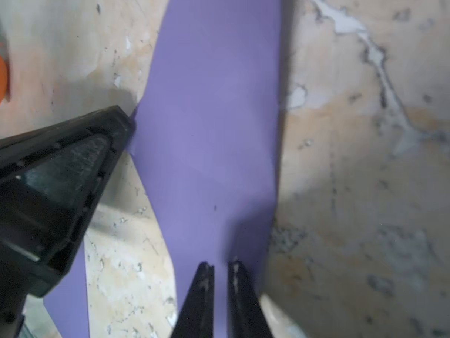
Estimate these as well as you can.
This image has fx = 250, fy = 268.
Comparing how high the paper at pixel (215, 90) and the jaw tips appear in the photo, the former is higher.
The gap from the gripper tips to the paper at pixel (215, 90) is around 6.7 cm.
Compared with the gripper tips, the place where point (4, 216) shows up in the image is higher.
